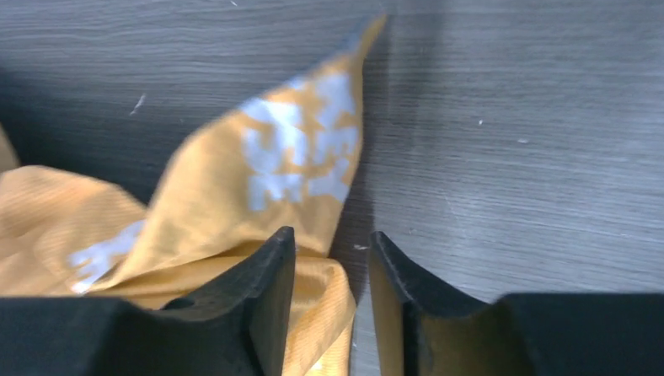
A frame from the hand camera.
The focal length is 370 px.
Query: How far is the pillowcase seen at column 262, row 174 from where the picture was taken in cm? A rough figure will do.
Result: The depth is 17cm.
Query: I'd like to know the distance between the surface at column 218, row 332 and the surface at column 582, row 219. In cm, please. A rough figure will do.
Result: 18cm
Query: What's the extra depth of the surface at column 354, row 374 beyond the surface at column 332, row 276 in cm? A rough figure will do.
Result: Something like 8cm.
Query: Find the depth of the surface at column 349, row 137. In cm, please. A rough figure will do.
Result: Depth: 19cm.
